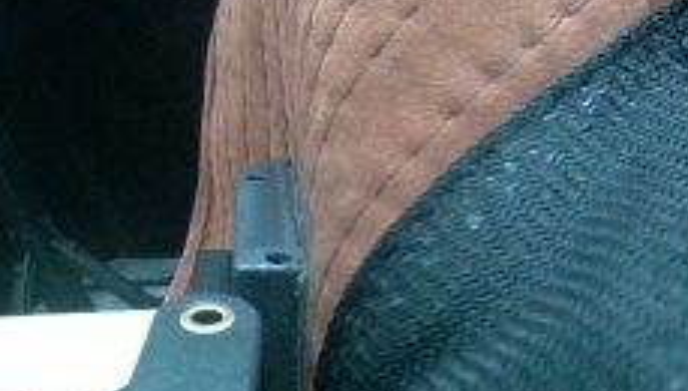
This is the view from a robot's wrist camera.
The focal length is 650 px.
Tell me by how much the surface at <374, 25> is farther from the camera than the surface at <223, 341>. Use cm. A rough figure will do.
2

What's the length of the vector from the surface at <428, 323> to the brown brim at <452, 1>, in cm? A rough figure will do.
4

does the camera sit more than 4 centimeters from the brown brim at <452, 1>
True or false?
true

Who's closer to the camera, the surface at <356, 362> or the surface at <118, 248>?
surface at <356, 362>

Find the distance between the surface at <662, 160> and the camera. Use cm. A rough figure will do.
7

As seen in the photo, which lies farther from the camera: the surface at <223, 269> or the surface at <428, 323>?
surface at <223, 269>

